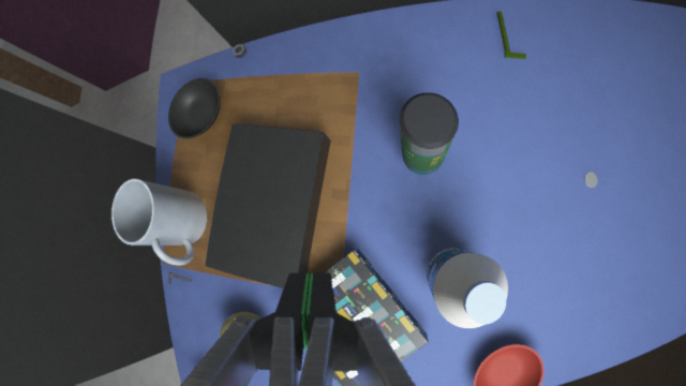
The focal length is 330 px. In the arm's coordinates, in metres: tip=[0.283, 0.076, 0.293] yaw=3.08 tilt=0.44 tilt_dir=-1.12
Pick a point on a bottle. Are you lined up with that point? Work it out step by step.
Bottle: pixel (458, 282)
Spot straight below the gripper: (370, 256)
Offset right in the picture ≈ 0.086 m
Offset up in the picture ≈ -0.013 m
Picture right, in the arm's axes = (cos(yaw), sin(yaw)) = (cos(3.08), sin(3.08)) = (-0.998, 0.062)
Picture up, in the arm's axes = (-sin(yaw), cos(yaw)) = (-0.062, -0.998)
Move = offset right × picture right + offset up × picture up = 0.086 × (-0.998, 0.062) + (-0.013) × (-0.062, -0.998) = (-0.085, 0.018) m
New position = tip + move = (0.283, 0.076) + (-0.085, 0.018) = (0.198, 0.094) m
Length of the move = √((-0.085)² + 0.018²) = 0.087 m
Lined up (within 0.02 m)? 0.087 ≥ 0.02, so no
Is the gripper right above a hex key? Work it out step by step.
Hex key: pixel (178, 277)
Spot straight below the gripper: (370, 256)
Offset right in the picture ≈ -0.285 m
Offset up in the picture ≈ -0.041 m
Picture right, in the arm's axes = (cos(yaw), sin(yaw)) = (cos(3.08), sin(3.08)) = (-0.998, 0.062)
Picture up, in the arm's axes = (-sin(yaw), cos(yaw)) = (-0.062, -0.998)
Move = offset right × picture right + offset up × picture up = -0.285 × (-0.998, 0.062) + (-0.041) × (-0.062, -0.998) = (0.287, 0.023) m
New position = tip + move = (0.283, 0.076) + (0.287, 0.023) = (0.570, 0.099) m
Length of the move = √(0.287² + 0.023²) = 0.288 m
Lined up (within 0.02 m)? 0.288 ≥ 0.02, so no
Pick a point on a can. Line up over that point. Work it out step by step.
Can: pixel (427, 131)
Spot straight below the gripper: (370, 256)
Offset right in the picture ≈ 0.066 m
Offset up in the picture ≈ 0.113 m
Picture right, in the arm's axes = (cos(yaw), sin(yaw)) = (cos(3.08), sin(3.08)) = (-0.998, 0.062)
Picture up, in the arm's axes = (-sin(yaw), cos(yaw)) = (-0.062, -0.998)
Move = offset right × picture right + offset up × picture up = 0.066 × (-0.998, 0.062) + 0.113 × (-0.062, -0.998) = (-0.073, -0.109) m
New position = tip + move = (0.283, 0.076) + (-0.073, -0.109) = (0.210, -0.033) m
Length of the move = √((-0.073)² + (-0.109)²) = 0.131 m
Lined up already (within 0.02 m)? 0.131 ≥ 0.02, so no
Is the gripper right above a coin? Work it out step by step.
Coin: pixel (591, 179)
Spot straight below the gripper: (370, 256)
Offset right in the picture ≈ 0.302 m
Offset up in the picture ≈ 0.088 m
Picture right, in the arm's axes = (cos(yaw), sin(yaw)) = (cos(3.08), sin(3.08)) = (-0.998, 0.062)
Picture up, in the arm's axes = (-sin(yaw), cos(yaw)) = (-0.062, -0.998)
Move = offset right × picture right + offset up × picture up = 0.302 × (-0.998, 0.062) + 0.088 × (-0.062, -0.998) = (-0.307, -0.069) m
New position = tip + move = (0.283, 0.076) + (-0.307, -0.069) = (-0.024, 0.007) m
Length of the move = √((-0.307)² + (-0.069)²) = 0.315 m
Lined up (within 0.02 m)? 0.315 ≥ 0.02, so no
